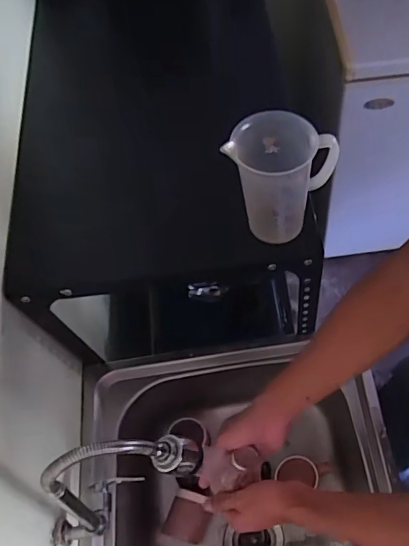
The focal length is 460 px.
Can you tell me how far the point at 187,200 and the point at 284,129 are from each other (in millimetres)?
230

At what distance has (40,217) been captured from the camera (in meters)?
0.79

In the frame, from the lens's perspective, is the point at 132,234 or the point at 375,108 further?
the point at 375,108

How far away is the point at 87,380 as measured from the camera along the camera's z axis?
2.678 feet

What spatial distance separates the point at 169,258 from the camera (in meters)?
0.81

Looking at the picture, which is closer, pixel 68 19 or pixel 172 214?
pixel 172 214

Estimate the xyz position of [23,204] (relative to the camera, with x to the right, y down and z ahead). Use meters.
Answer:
(-0.263, -0.093, 0.781)

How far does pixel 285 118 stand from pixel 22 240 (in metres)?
0.47

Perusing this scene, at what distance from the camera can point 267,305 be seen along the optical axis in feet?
2.93

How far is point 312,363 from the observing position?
515 mm

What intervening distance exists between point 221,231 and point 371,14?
764 mm

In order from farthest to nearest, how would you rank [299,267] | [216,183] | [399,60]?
[399,60] → [216,183] → [299,267]

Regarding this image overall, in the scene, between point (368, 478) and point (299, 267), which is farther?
point (368, 478)

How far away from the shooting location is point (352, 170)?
4.497 ft

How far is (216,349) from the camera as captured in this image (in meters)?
0.79

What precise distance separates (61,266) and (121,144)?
0.64 meters

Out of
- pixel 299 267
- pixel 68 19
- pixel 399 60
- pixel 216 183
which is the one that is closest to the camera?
pixel 299 267

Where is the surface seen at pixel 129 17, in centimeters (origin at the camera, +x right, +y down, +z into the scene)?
(-13.9, -52.0, 109.2)

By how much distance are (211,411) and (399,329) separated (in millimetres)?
520

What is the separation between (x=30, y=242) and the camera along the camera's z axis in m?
0.80

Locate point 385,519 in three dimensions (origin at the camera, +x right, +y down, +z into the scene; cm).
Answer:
(18.2, 24.8, 40.7)

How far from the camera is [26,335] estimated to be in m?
0.64

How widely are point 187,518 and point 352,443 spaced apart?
34.3 centimetres
